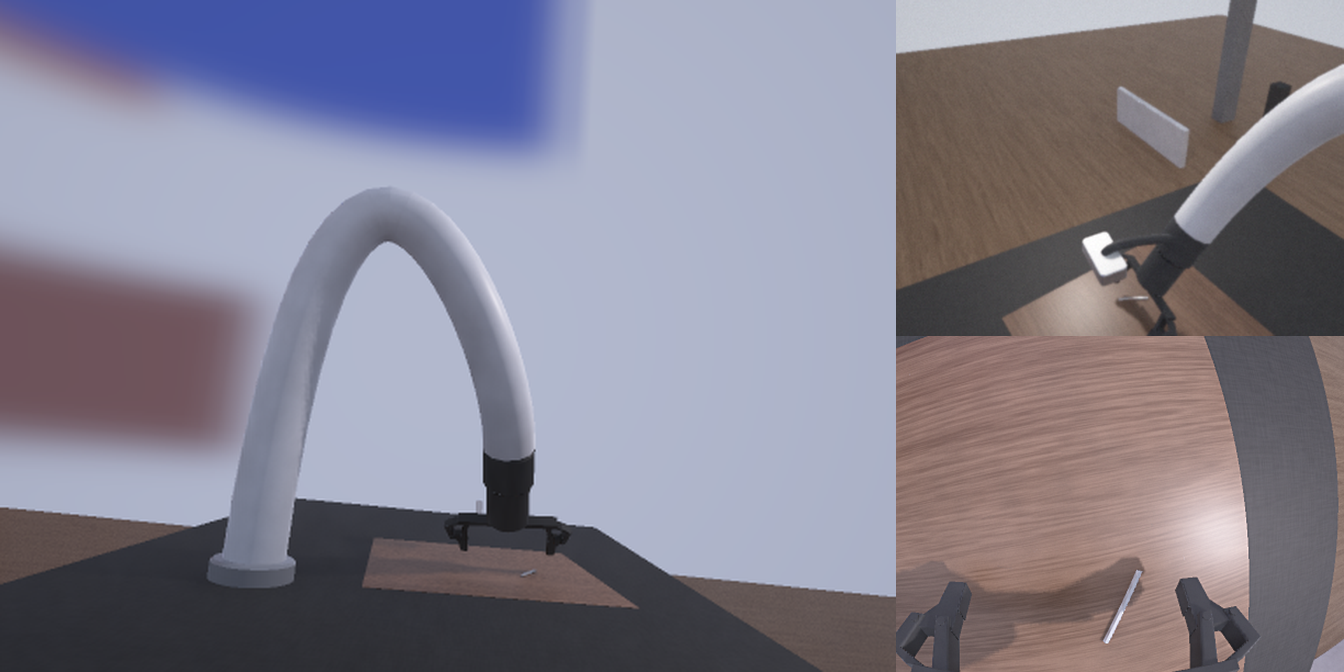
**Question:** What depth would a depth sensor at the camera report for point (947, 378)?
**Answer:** About 0.128 m

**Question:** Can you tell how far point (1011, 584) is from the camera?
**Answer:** About 0.144 m

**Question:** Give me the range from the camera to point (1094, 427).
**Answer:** About 0.150 m

